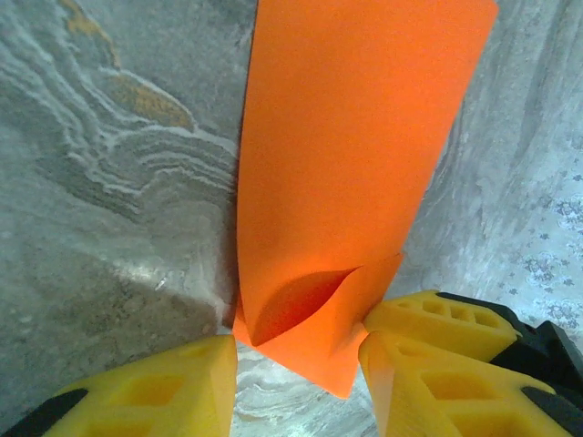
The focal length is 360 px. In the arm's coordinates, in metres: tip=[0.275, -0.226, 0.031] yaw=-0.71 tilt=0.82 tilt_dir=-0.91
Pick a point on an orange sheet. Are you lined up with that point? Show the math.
Orange sheet: at (357, 86)
Where the gripper would land if it went straight down: (258, 318)
Error right in the image: about 0.037 m
Error up in the image: about 0.058 m
Image right, in the arm's axes = (cos(yaw), sin(yaw)) = (cos(-0.71), sin(-0.71)) = (0.758, -0.652)
Image up, in the arm's axes = (-sin(yaw), cos(yaw)) = (0.652, 0.758)
Move = error right * image right + error up * image up = 0.037 * (0.758, -0.652) + 0.058 * (0.652, 0.758) = (0.066, 0.020) m
New position = tip + move = (0.275, -0.226) + (0.066, 0.020) = (0.341, -0.206) m
Distance to move = sqrt(0.066^2 + 0.020^2) = 0.069 m
Lined up (within 0.02 m)? 0.069 >= 0.02, so no
